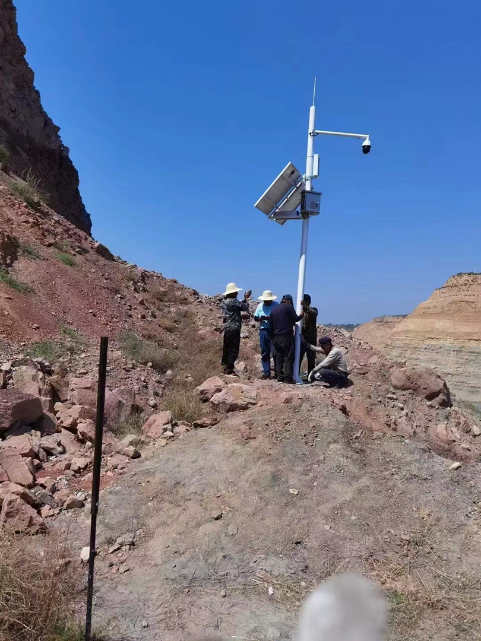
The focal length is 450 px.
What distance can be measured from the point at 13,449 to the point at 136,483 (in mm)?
1342

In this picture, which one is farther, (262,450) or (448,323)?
(448,323)

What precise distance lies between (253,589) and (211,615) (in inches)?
16.9

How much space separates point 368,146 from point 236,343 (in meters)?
3.54

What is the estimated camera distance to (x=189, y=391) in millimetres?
7074

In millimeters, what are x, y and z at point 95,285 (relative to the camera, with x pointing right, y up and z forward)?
(-3418, 832, 10500)

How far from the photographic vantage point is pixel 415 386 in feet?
22.6

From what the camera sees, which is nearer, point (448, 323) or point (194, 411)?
point (194, 411)

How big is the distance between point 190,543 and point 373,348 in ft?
30.6

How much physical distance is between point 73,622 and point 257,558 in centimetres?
155

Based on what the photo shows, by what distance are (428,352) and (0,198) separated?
29412mm

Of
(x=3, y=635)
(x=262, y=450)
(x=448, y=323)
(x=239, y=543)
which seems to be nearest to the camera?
(x=3, y=635)

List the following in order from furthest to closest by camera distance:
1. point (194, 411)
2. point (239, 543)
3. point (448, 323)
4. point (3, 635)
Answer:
point (448, 323) → point (194, 411) → point (239, 543) → point (3, 635)

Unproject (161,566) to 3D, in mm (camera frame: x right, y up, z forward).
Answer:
(-665, -2065, 3742)

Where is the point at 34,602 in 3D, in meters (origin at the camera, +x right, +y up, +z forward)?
(-1.27, -1.73, 2.74)

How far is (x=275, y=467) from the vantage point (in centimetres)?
480

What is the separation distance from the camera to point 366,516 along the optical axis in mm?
4273

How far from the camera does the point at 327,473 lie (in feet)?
15.6

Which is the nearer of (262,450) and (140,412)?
(262,450)

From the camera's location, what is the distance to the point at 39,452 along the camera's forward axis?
16.5 feet

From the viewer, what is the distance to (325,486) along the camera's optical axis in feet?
15.0

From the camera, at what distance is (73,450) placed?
5.32 meters

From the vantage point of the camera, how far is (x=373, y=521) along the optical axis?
13.8 feet
